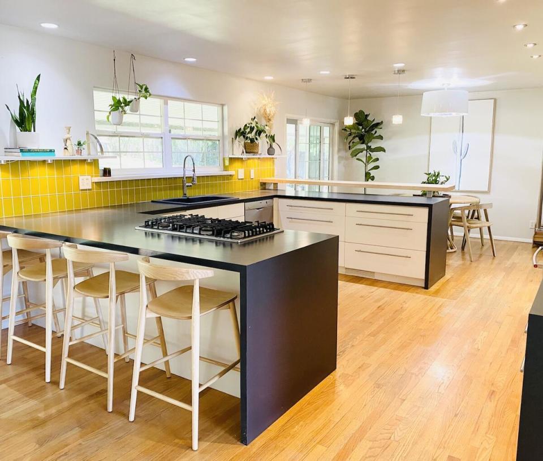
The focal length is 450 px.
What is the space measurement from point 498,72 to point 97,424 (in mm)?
5705

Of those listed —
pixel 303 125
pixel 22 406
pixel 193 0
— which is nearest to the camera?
pixel 22 406

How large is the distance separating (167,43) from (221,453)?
3411 millimetres

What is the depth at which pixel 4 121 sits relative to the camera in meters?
3.57

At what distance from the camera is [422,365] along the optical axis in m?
2.97

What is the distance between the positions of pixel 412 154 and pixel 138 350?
6858 mm

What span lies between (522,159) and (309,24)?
510cm

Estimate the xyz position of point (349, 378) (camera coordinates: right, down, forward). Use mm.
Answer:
(485, 913, 2812)

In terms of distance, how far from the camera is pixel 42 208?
12.6 feet

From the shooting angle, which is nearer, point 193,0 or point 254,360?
point 254,360

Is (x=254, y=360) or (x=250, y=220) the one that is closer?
(x=254, y=360)

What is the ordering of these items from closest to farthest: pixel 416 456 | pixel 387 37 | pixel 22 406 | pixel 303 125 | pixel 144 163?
1. pixel 416 456
2. pixel 22 406
3. pixel 387 37
4. pixel 144 163
5. pixel 303 125

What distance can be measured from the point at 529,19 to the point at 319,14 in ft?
5.21

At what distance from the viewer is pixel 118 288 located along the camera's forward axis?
2580 mm

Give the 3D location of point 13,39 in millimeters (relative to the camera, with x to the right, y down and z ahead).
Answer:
(-2020, -1499, 3564)

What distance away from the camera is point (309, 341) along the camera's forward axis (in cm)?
260

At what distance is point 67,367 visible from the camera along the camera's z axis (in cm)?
293

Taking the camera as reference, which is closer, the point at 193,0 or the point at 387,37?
the point at 193,0

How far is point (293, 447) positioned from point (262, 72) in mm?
4453

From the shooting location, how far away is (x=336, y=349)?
2.91 meters

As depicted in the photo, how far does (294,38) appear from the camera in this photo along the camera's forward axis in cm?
390

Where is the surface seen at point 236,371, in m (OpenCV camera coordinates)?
(-0.20, 0.79, 2.54)

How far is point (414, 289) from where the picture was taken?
4652 mm
